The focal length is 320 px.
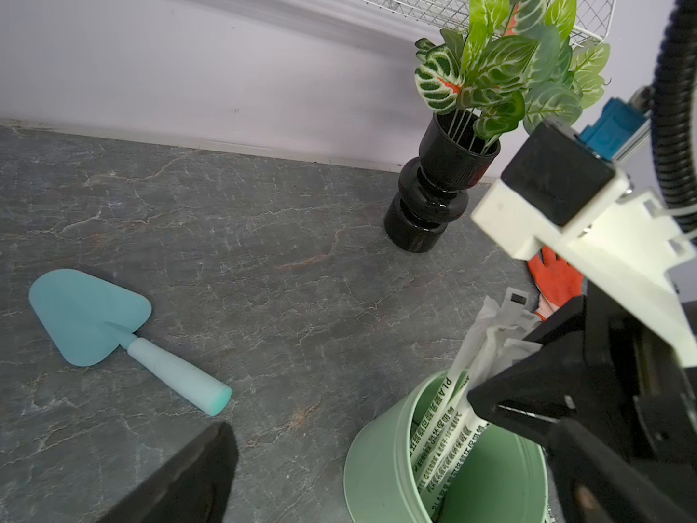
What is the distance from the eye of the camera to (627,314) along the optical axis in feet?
0.37

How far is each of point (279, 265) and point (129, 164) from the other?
0.757 feet

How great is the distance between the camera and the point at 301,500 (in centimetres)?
30.3

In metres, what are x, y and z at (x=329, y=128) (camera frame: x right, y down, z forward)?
(-0.027, -0.204, 0.537)

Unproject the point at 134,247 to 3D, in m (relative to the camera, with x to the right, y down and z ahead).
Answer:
(-0.236, -0.015, 0.396)

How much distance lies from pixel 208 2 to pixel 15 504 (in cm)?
47.2

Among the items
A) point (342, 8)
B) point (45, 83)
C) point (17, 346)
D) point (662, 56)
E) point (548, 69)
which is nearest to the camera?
point (662, 56)

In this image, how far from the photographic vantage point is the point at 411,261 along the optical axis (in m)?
0.49

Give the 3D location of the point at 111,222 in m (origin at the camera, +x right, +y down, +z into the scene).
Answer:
(-0.267, -0.042, 0.406)

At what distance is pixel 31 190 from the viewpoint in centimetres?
40.4

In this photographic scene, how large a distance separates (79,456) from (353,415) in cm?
22.8

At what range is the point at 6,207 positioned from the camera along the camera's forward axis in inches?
15.24

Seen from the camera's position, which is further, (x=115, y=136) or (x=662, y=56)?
(x=115, y=136)

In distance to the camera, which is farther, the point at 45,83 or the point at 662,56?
the point at 45,83

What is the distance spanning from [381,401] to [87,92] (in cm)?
51.5

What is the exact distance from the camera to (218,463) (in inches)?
3.64

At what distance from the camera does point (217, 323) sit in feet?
1.22

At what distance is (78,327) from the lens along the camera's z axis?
332 millimetres

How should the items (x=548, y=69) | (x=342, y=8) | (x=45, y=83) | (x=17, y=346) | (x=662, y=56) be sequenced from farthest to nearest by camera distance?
(x=45, y=83) > (x=342, y=8) > (x=17, y=346) > (x=548, y=69) > (x=662, y=56)

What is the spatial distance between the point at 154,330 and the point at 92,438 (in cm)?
9.2

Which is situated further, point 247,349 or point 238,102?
point 238,102

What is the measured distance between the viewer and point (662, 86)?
8.2 centimetres

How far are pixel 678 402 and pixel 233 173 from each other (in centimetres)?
50.5
